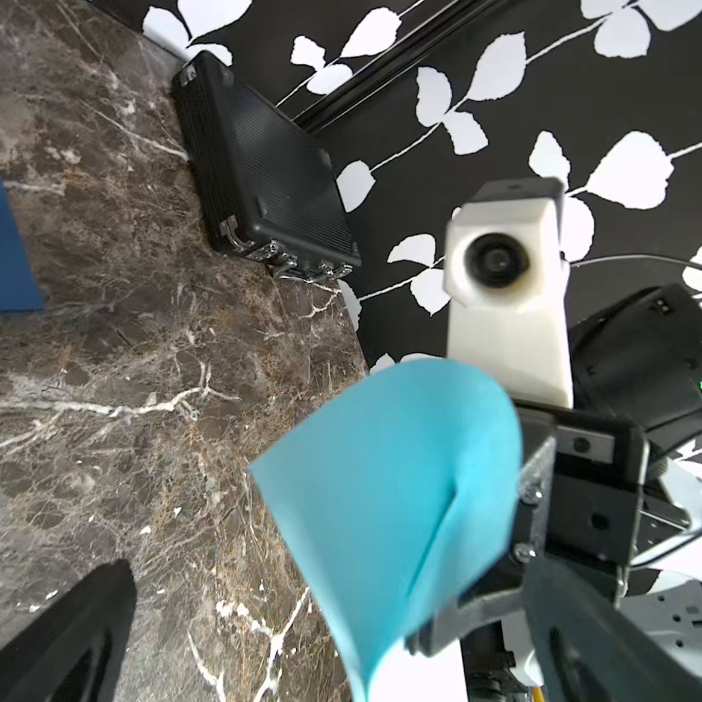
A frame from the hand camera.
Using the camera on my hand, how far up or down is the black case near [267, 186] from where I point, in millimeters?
36 millimetres up
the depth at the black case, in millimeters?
459 millimetres
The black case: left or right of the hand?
left
